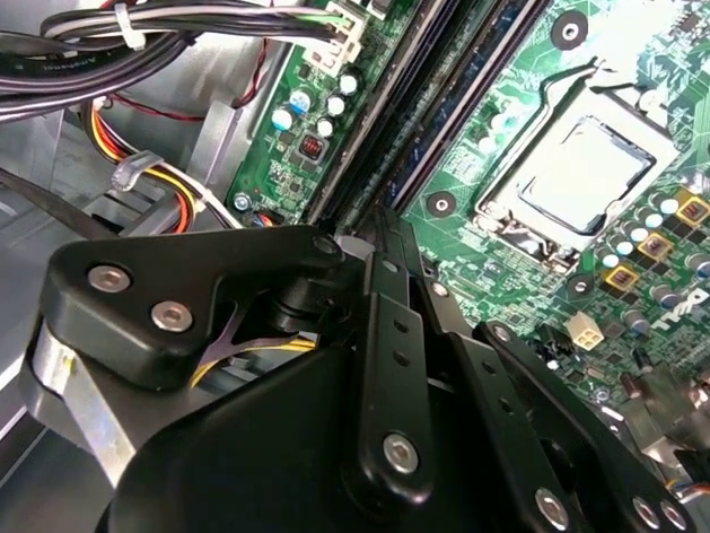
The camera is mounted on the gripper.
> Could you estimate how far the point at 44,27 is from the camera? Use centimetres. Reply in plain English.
The estimated depth of the point at 44,27 from the camera is 11.1 cm.
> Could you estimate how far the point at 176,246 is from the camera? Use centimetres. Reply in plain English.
The estimated depth of the point at 176,246 from the camera is 9.0 cm.
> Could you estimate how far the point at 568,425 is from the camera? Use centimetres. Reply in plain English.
The estimated depth of the point at 568,425 from the camera is 9.9 cm.
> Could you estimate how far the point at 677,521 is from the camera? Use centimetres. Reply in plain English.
The estimated depth of the point at 677,521 from the camera is 8.2 cm.
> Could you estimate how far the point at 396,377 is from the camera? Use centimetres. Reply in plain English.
The estimated depth of the point at 396,377 from the camera is 8.0 cm.
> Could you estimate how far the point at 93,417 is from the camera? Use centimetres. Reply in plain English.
The estimated depth of the point at 93,417 from the camera is 7.0 cm.
